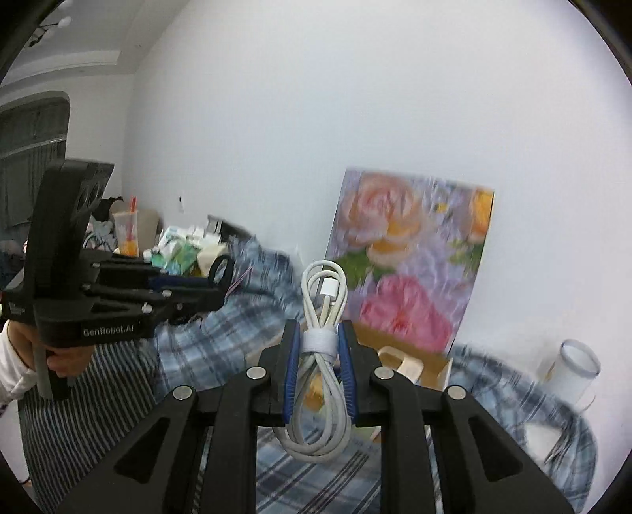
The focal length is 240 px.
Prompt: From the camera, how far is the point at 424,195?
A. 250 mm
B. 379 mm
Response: B. 379 mm

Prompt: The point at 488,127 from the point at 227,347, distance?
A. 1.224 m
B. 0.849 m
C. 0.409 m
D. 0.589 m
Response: D. 0.589 m

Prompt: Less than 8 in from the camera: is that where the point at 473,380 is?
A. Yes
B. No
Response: B. No

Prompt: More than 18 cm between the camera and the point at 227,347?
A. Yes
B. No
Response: A. Yes

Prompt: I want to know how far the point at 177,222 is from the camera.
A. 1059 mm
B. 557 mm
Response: A. 1059 mm

